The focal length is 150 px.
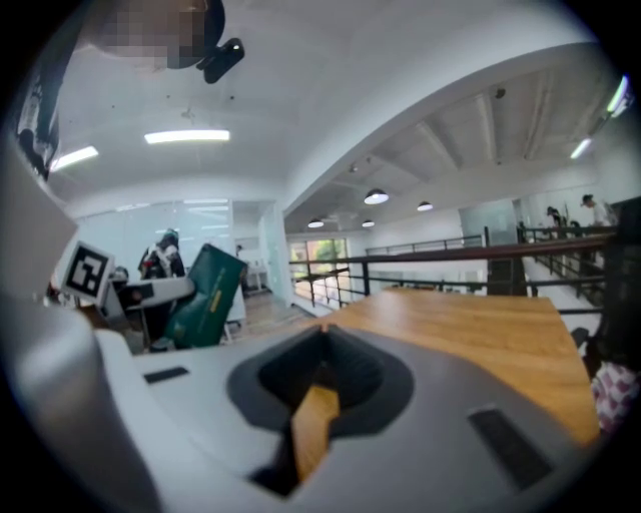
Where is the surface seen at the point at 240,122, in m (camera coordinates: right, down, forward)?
(-1.563, -2.436, 2.083)

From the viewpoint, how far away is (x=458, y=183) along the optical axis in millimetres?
4395

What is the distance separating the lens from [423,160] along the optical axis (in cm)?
402.2

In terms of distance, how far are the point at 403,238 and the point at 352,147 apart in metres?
6.457

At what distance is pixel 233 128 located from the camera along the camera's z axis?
2174 mm

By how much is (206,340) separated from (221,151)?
13.037ft

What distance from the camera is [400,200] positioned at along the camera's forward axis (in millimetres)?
6462

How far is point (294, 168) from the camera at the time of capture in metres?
2.713

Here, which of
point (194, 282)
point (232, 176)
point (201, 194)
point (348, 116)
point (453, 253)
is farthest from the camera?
point (232, 176)

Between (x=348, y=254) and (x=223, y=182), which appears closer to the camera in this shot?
(x=223, y=182)

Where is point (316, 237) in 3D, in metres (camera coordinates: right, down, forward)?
(-0.353, -0.711, 7.121)

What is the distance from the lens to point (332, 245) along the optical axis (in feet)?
26.366

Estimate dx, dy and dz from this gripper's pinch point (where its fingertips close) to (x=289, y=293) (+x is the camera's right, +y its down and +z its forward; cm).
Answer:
(-75.4, 83.5, 311.9)

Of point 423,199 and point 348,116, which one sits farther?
point 423,199

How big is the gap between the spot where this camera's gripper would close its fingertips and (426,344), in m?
0.523

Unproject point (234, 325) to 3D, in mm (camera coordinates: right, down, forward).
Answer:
(-1661, 1341, 2404)

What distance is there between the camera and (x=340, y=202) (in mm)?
6942

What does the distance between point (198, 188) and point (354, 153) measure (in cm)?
301.2

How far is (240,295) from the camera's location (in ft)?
8.717

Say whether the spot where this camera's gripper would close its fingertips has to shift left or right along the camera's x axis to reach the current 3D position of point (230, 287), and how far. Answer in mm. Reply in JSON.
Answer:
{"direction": "left", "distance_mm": 156}

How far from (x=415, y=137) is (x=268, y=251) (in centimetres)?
493.8

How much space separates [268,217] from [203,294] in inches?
145.69

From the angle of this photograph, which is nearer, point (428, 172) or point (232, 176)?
point (232, 176)

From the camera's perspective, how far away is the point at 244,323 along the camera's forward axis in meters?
2.502

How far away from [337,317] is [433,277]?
22.904 ft

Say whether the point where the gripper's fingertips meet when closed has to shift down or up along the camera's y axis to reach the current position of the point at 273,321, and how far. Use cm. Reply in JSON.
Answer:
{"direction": "down", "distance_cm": 119.6}

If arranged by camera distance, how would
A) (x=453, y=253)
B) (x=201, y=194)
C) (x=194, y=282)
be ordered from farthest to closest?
(x=201, y=194) → (x=453, y=253) → (x=194, y=282)
